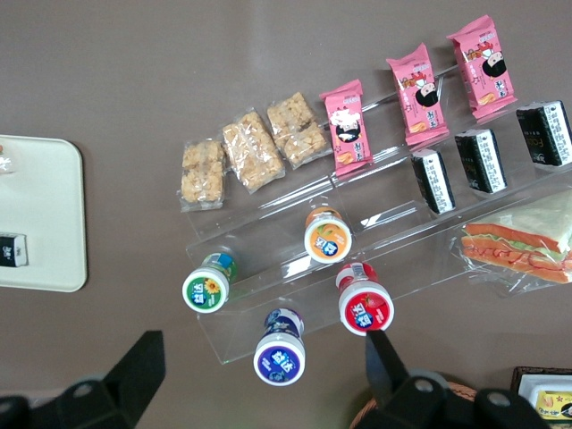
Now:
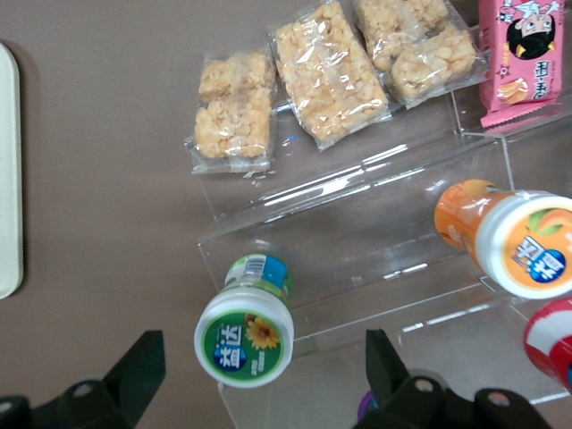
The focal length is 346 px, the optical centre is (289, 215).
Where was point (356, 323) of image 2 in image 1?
[289, 293]
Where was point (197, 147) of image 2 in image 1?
[182, 197]
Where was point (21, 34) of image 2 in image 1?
[82, 137]
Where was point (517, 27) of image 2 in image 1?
[340, 127]
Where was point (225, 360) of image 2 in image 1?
[197, 300]
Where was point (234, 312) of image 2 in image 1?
[198, 277]
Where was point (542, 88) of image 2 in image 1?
[359, 155]
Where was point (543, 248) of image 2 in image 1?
[326, 241]
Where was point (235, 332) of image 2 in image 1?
[200, 286]
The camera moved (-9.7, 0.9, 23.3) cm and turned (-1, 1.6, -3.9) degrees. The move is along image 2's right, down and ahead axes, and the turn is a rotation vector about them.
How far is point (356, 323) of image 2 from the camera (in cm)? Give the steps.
Same point in image 1: (289, 293)
Lens distortion: small
Corrected for the turn = (289, 293) rotated by (1, -1.6, 3.9) degrees = (274, 286)
Disparity in x = 274 - 356 = -82 px
Pixels from centre = 274 - 289 = -15 px
Depth = (focal length * move right - pixels from centre * move ahead) / disparity = (346 * (-9.7) - (-15) * 23.3) / (-82) = (-3356.2 - (-349.5)) / (-82) = -3006.7 / (-82) = 36.7 cm
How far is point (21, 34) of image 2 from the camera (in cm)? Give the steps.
Same point in image 1: (82, 137)
Lens distortion: small
Corrected for the turn = (82, 137) rotated by (1, -1.6, 3.9) degrees = (74, 115)
Disparity in y = 115 - 34 = 81 px
Pixels from centre = 115 - 215 = -100 px
Depth = (focal length * move down - pixels from centre * move ahead) / disparity = (346 * 0.9 - (-100) * 23.3) / 81 = (311.4 - (-2330)) / 81 = 2641.4 / 81 = 32.6 cm
